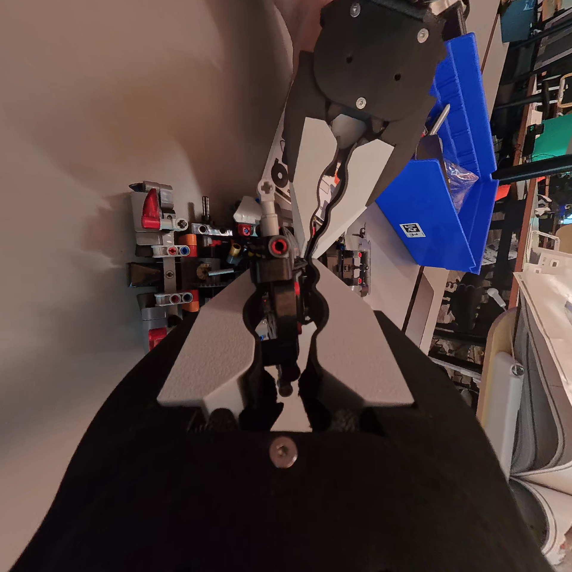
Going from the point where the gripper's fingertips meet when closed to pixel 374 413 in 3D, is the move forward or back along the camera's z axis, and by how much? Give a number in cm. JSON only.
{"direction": "back", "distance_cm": 9.1}

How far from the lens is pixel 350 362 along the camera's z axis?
0.241ft

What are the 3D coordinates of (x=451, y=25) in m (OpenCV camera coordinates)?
(0.264, -0.416, 0.383)

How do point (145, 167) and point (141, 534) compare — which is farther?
point (145, 167)

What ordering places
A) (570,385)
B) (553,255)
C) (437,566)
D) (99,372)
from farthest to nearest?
(553,255)
(570,385)
(99,372)
(437,566)

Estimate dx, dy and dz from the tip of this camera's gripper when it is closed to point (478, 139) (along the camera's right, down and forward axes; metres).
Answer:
(0.336, -0.241, 0.266)

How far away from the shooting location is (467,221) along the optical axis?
0.48 meters

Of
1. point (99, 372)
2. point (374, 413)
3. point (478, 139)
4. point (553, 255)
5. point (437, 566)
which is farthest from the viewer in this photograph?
point (478, 139)

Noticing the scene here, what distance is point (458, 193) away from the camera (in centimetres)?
46.8

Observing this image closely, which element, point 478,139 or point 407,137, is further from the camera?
point 478,139

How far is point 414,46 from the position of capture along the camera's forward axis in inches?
5.32

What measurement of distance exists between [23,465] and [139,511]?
0.18 meters

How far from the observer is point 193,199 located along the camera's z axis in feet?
0.65

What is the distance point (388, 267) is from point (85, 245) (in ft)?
1.34

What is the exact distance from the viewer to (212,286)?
0.601 ft

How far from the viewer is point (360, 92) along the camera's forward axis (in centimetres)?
14.6

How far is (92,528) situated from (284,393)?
0.244 feet

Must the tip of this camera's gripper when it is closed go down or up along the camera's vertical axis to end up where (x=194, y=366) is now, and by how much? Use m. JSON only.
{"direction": "down", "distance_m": 0.039}

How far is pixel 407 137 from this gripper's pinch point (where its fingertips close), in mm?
114

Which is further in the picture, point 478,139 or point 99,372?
point 478,139

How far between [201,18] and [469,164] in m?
0.50

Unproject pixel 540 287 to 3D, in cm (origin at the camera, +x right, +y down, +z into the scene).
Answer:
(27.7, 0.1, 26.1)

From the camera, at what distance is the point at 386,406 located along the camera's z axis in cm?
6.2

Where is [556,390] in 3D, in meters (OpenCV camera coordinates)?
(0.254, 0.098, 0.225)

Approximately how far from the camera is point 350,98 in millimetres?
147

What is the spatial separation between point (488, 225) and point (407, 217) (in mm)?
211

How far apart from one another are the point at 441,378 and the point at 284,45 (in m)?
0.33
